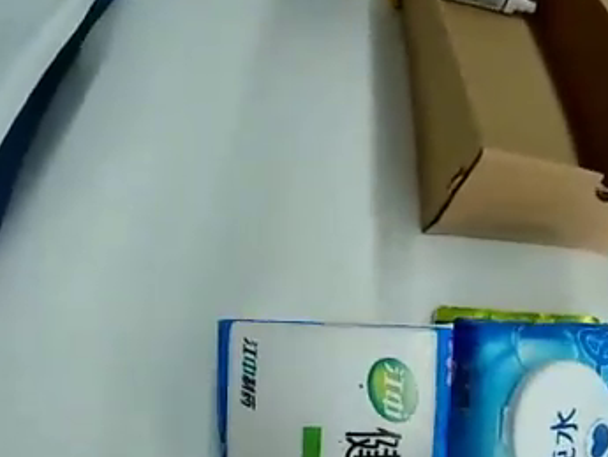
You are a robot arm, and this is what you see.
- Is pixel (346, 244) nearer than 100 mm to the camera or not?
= No.
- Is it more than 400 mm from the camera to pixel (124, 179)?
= No.
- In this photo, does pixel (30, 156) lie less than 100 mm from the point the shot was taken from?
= No.
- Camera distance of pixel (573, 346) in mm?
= 130
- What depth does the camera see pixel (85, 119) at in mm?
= 257
